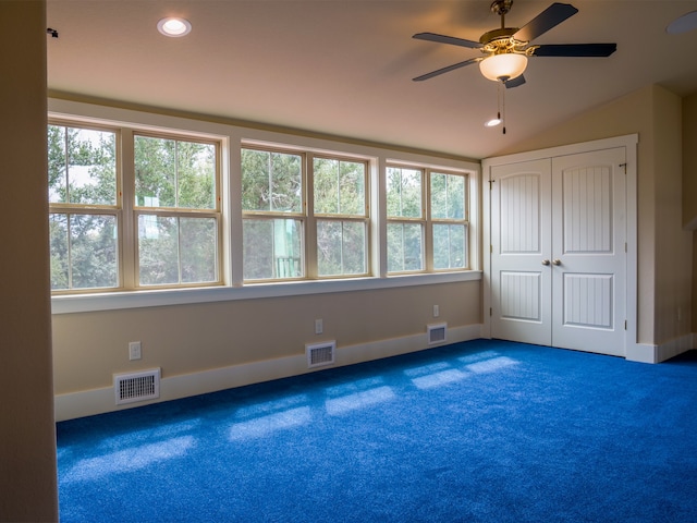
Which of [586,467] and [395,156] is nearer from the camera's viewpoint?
[586,467]

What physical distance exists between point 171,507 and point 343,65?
2.89 metres

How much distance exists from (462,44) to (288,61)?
120 cm

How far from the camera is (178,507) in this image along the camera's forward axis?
2.03m

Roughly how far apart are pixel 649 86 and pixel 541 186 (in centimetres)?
133

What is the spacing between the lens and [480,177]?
5.70 metres

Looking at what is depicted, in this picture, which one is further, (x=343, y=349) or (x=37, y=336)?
(x=343, y=349)

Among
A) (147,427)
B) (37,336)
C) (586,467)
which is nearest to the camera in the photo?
(37,336)

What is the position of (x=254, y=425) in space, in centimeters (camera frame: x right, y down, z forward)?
(-61, 106, 296)

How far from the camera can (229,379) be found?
3.77 metres

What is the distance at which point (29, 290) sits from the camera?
3.60ft

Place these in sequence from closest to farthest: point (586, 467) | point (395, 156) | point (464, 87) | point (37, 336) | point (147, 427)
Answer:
point (37, 336) < point (586, 467) < point (147, 427) < point (464, 87) < point (395, 156)

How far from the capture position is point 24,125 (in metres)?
1.09

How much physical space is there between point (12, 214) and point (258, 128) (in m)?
3.03

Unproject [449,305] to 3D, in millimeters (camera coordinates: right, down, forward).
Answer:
(1188, 520, 5387)

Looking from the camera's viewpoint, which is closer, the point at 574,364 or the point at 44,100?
the point at 44,100

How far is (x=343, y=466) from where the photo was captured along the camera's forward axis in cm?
239

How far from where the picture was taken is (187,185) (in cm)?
367

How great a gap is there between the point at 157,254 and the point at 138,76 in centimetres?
128

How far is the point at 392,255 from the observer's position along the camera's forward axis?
5.01 m

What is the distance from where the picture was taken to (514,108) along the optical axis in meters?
4.44

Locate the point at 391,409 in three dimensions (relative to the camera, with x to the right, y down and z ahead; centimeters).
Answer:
(31, 105, 325)

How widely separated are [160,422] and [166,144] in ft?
6.79
